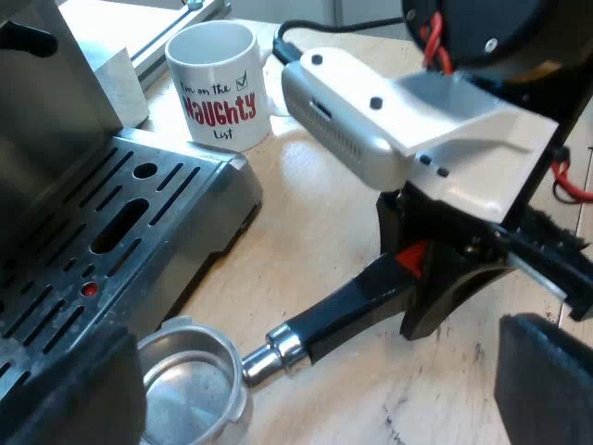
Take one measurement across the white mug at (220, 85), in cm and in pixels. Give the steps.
Actual size ≈ 7.9 cm
Edges: (175, 85), (264, 85)
Size in the image = 264 - 175 = 89 px
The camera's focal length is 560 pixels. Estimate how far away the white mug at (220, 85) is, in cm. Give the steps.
Distance from the camera = focal length * actual size / size in the image = 560 * 7.9 / 89 = 49.7 cm
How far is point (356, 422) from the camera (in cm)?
34.4
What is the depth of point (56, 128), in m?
0.430
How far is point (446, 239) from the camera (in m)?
0.280
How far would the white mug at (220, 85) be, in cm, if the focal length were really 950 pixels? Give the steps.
Distance from the camera = focal length * actual size / size in the image = 950 * 7.9 / 89 = 84.3 cm
